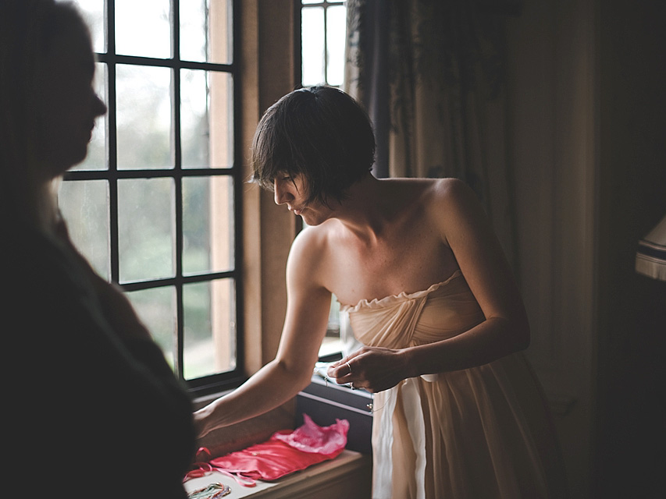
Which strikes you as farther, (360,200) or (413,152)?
(413,152)

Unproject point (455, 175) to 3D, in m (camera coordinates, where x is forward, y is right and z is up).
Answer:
(2.24, 0.41, 0.25)

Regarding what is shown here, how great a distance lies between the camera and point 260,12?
2.07 metres

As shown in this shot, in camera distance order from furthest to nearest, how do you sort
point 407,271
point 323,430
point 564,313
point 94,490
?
point 564,313, point 323,430, point 407,271, point 94,490

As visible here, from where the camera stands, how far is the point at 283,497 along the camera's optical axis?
5.69 ft

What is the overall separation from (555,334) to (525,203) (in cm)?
51

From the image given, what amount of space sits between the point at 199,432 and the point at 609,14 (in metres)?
1.97

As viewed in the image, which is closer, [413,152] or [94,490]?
[94,490]

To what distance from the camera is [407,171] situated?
2114 mm

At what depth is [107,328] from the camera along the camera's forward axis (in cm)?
67

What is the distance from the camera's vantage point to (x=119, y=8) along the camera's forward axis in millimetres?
1822

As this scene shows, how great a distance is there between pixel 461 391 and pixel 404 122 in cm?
93

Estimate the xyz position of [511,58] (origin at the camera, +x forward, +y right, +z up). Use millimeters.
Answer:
(2516, 675, 724)

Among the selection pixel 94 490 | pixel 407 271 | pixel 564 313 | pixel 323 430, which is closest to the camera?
pixel 94 490

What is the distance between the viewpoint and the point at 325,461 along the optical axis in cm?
188

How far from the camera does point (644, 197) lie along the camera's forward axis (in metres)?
2.58

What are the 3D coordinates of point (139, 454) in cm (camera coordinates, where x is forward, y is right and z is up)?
(67, -20, -21)

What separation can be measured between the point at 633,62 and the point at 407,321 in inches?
61.7

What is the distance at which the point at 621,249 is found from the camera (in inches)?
99.0

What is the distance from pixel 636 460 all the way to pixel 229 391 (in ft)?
5.38

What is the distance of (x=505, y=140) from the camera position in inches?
99.8

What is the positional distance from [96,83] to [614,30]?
2103mm

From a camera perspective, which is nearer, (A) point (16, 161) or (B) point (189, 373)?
(A) point (16, 161)
